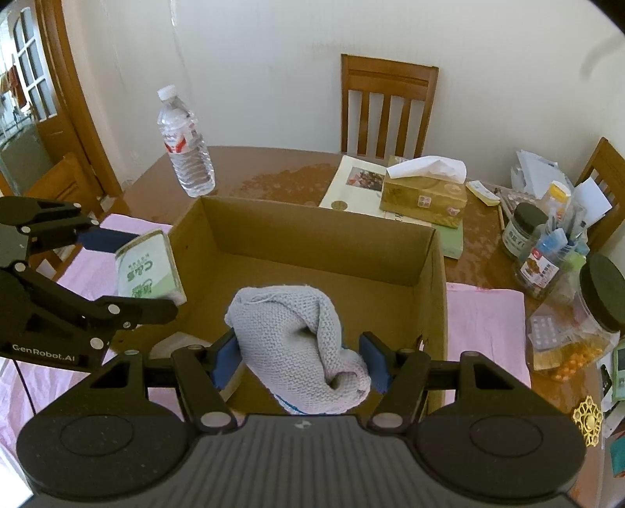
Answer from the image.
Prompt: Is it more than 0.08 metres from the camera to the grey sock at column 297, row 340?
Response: yep

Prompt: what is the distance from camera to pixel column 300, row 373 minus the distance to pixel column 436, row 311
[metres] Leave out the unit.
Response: -0.130

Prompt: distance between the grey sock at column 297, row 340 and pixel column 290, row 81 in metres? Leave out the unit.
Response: 1.288

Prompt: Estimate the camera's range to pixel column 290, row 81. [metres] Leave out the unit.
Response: 1.083

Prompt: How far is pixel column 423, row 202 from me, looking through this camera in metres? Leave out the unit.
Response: 0.397

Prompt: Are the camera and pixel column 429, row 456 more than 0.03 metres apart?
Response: yep

